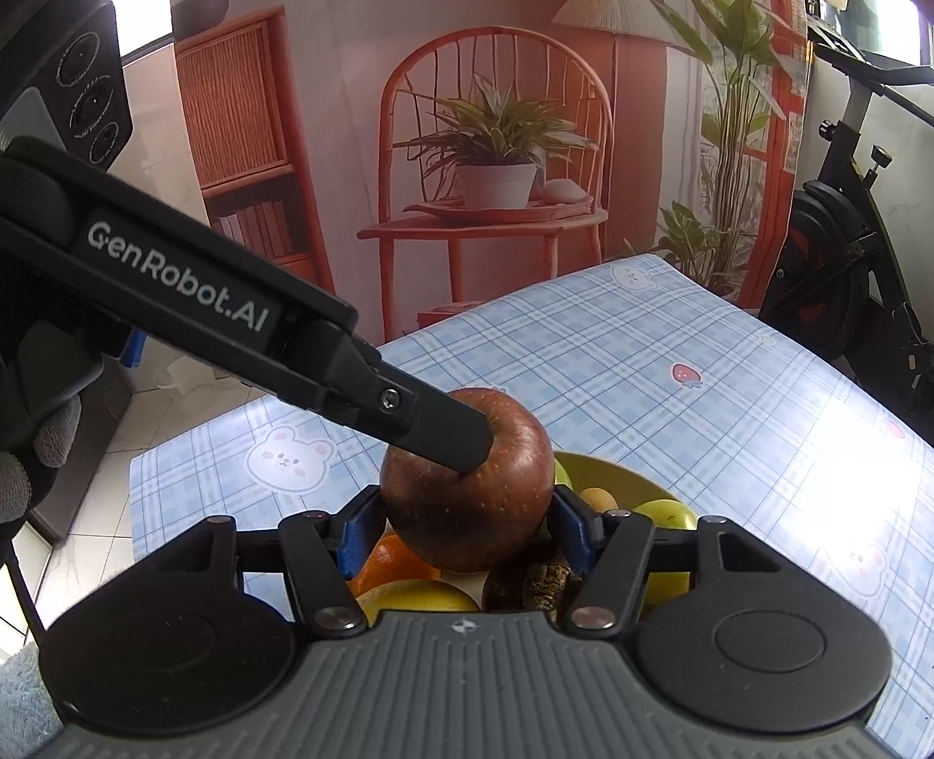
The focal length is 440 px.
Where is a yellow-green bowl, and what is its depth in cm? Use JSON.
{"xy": [630, 488], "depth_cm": 20.2}
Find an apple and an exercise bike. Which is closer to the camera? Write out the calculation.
Apple: at (462, 523), depth ≈ 11.2 cm
Exercise bike: at (818, 299), depth ≈ 79.7 cm
Comparison: 11.2 < 79.7
Answer: apple
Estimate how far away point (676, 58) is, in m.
0.554
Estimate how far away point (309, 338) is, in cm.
6.9
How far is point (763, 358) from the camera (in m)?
0.316
